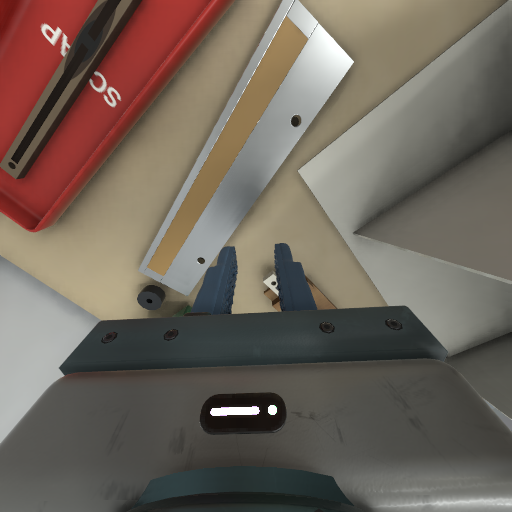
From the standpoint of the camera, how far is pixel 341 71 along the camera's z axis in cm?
15.1

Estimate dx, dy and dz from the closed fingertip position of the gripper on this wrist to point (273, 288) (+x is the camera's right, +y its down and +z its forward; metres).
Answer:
(0.018, 0.033, 0.060)

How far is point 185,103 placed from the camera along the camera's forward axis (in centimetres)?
16.8

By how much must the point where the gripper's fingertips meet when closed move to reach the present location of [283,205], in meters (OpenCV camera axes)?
(0.026, -0.048, 0.041)

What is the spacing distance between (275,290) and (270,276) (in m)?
0.02

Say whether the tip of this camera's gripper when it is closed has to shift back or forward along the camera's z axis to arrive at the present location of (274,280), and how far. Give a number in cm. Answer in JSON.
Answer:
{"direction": "forward", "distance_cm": 5.5}

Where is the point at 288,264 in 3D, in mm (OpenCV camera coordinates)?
(19, 5, 128)

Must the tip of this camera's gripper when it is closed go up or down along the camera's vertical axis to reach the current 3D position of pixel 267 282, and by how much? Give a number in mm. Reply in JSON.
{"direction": "down", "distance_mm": 27}

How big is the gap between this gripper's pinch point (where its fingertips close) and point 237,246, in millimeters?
65

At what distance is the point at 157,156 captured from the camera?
0.609ft

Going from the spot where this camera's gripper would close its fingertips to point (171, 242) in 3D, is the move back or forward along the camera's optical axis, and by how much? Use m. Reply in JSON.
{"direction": "forward", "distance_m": 0.048}

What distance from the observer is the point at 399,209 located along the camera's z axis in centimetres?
19.3

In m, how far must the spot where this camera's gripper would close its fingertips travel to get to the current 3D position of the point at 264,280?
0.06

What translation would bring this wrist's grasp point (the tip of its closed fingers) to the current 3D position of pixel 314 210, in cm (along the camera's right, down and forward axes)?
(5.7, -4.4, 4.3)

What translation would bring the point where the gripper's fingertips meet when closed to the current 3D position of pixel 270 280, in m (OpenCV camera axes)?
(0.015, 0.025, 0.055)

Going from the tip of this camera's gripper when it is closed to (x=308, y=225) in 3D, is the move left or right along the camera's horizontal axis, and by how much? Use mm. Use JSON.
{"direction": "right", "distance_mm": 52}

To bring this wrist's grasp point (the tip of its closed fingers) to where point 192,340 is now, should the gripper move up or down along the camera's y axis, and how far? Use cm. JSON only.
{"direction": "down", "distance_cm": 2.6}

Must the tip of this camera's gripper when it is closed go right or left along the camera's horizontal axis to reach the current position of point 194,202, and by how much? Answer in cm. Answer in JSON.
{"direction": "left", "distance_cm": 5.5}
